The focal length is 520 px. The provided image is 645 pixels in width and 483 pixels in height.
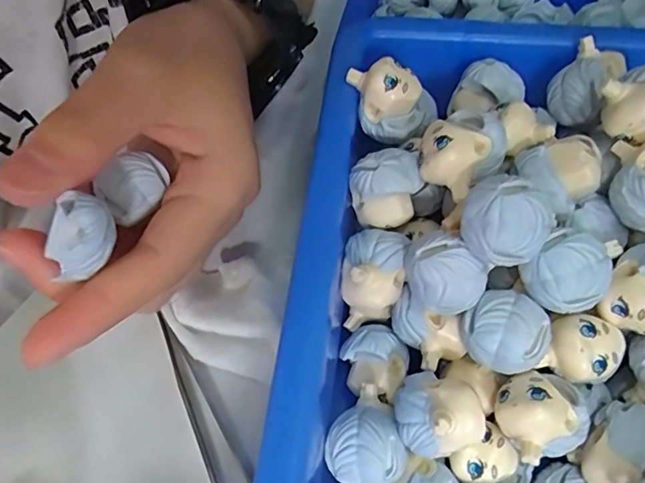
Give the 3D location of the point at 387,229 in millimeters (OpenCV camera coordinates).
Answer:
(21, -4, 169)

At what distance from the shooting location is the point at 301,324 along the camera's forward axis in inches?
5.68

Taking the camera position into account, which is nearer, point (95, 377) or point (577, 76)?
point (577, 76)

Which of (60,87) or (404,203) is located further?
(60,87)

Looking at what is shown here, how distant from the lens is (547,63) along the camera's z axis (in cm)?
18.8

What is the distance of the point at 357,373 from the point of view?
0.175m

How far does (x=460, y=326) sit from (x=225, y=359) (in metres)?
0.088

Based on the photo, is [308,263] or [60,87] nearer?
[308,263]

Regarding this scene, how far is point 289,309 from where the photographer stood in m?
0.147

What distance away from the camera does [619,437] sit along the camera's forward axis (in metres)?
0.146

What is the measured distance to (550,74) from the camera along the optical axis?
7.38 inches

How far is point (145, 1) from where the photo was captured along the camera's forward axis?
228mm

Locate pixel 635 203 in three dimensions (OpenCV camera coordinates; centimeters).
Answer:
(8.7, -1.1, 14.6)

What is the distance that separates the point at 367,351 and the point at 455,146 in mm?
72

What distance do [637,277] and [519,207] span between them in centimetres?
4.1

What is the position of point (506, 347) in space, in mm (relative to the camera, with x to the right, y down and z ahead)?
(51, 29, 146)

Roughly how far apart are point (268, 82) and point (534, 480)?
16.8cm

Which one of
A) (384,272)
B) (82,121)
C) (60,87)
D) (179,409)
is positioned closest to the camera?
(82,121)

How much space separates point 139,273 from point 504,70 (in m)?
0.142

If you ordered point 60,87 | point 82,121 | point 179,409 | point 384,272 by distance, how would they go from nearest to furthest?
1. point 82,121
2. point 384,272
3. point 179,409
4. point 60,87

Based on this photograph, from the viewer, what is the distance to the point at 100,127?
142 mm

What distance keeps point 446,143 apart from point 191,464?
13.5cm

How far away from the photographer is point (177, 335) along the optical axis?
20.0 cm
